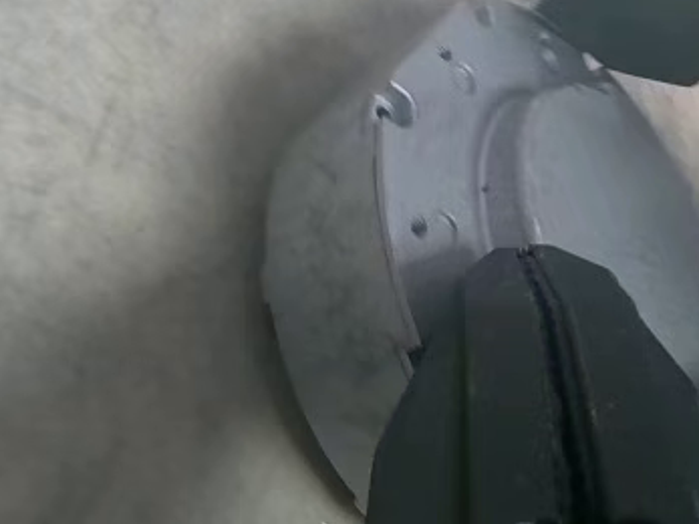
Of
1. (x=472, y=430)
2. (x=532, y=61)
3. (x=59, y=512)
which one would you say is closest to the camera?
(x=472, y=430)

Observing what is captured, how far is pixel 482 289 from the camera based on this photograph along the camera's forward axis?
81mm

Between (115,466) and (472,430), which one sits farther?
(115,466)

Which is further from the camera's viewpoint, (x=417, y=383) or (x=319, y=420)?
(x=319, y=420)

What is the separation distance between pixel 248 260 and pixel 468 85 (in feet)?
0.139

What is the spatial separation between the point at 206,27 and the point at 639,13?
83mm

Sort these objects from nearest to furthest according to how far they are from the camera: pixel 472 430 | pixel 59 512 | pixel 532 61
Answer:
1. pixel 472 430
2. pixel 59 512
3. pixel 532 61

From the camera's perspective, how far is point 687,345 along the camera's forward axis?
0.438 ft

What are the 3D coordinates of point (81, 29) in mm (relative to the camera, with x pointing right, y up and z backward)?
(-37, 32, -111)

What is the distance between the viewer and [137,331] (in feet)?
0.336

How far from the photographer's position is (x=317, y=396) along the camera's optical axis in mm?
104

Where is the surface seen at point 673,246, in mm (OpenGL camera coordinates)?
(60, 3, -142)

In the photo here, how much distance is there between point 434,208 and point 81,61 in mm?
52

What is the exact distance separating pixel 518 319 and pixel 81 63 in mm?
70

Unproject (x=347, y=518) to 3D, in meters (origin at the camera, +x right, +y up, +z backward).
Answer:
(0.000, -0.036, -0.114)

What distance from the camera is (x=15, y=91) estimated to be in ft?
0.333

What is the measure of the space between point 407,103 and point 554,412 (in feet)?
0.180

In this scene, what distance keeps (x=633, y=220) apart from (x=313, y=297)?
0.213ft

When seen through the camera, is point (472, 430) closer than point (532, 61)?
Yes

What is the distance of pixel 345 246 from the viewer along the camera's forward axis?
0.098 m

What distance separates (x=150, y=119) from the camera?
115 mm

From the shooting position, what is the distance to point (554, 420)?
0.065 m

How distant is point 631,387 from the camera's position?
0.217 feet
